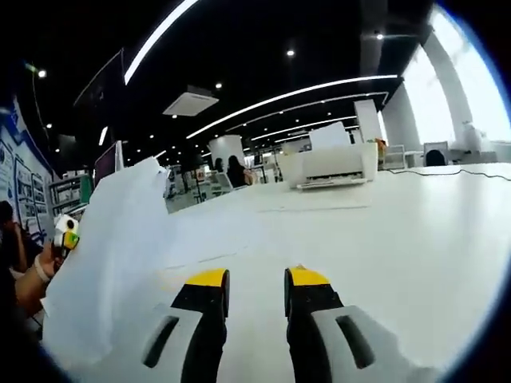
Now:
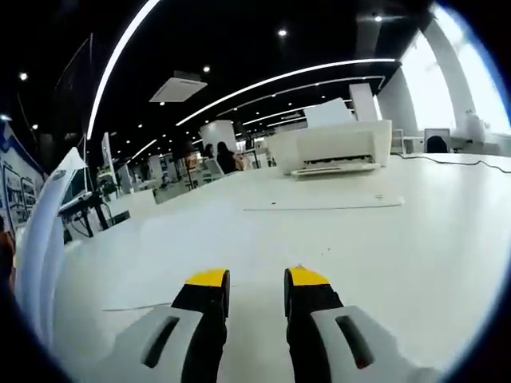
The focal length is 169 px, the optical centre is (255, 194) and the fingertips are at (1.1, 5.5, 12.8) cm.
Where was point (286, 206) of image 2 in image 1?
[291, 209]
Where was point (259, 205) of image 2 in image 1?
[265, 212]
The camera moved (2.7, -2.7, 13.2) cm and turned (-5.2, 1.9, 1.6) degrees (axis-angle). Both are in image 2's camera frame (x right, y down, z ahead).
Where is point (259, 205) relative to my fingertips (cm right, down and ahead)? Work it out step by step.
Match in image 1: (265, 212)
Lens distortion: small
Corrected for the turn = (265, 212) rotated by (5.2, -1.9, -1.6) degrees = (260, 196)
Shift in y = 196 - 205 = -9 px, too small to triangulate
Depth ≈ 33.9 cm
Right of the camera = (x - centre x) × depth / focal length = (259 - 255) × 33.9 / 169 = 0.8 cm
Down from the camera = (y - centre y) × depth / focal length = (205 - 194) × 33.9 / 169 = 2.2 cm
Offset = (right, down, depth) - fingertips = (0.8, 2.2, 33.9) - (1.1, 5.5, 12.8) = (-0.3, -3.3, 21.1) cm
Between the fingers? no
